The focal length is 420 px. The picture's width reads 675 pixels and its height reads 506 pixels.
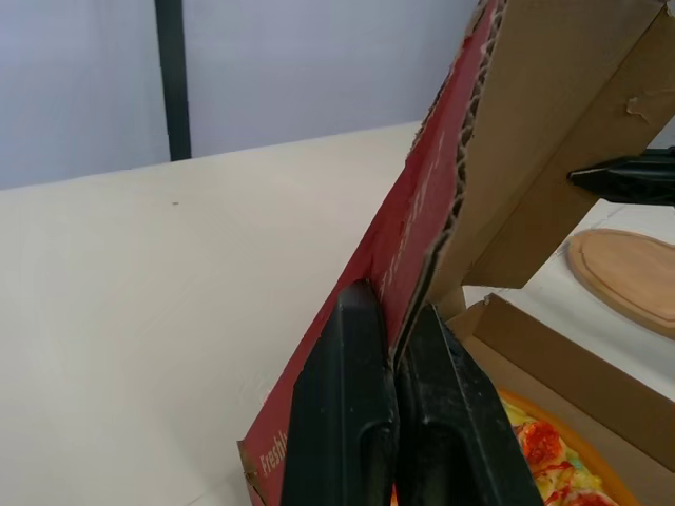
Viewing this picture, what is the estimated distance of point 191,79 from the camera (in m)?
0.631

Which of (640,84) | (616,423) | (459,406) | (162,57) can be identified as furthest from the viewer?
(162,57)

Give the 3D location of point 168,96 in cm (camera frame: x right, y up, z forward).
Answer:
(-25.8, 23.9, 62.2)

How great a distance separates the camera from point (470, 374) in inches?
2.58

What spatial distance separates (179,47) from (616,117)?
0.578m

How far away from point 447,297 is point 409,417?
0.834 ft

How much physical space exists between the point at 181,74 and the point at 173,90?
2.7 cm

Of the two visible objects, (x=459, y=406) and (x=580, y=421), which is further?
(x=580, y=421)

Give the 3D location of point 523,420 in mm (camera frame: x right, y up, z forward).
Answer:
(117, -105, 261)

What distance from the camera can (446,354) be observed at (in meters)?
0.068

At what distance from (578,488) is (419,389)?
0.233 metres

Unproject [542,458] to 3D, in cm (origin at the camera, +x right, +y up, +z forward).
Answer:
(11.8, -11.8, 23.8)

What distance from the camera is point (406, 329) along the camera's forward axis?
0.069 meters

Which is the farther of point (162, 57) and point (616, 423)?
point (162, 57)

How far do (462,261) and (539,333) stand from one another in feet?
0.272

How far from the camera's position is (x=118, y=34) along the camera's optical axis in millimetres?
545

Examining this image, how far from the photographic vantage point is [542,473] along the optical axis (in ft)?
0.758

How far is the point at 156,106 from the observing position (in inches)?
24.41

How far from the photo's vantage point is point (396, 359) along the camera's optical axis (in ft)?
0.222

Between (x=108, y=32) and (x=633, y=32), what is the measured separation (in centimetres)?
58.7

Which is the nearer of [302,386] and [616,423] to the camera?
[302,386]

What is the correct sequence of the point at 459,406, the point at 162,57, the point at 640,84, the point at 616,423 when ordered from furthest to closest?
1. the point at 162,57
2. the point at 616,423
3. the point at 640,84
4. the point at 459,406

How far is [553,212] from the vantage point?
27.6 centimetres
